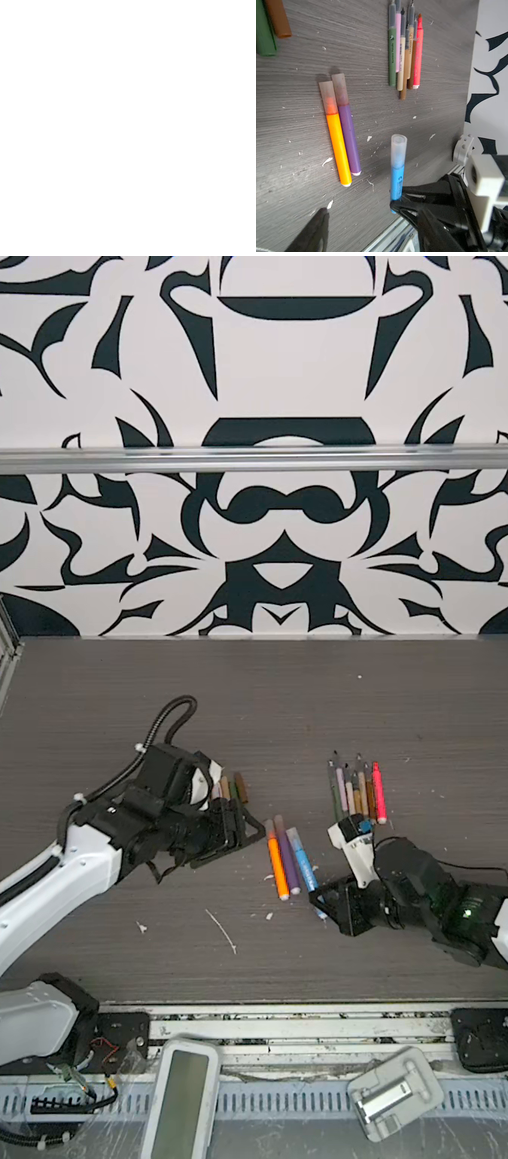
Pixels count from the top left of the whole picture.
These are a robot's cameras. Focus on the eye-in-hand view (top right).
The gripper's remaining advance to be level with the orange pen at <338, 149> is 4.1 inches.
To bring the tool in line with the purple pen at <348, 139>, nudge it left.
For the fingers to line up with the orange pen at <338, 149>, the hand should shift 1.6 inches left.
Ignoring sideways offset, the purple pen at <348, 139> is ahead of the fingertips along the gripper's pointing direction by 4.6 inches.
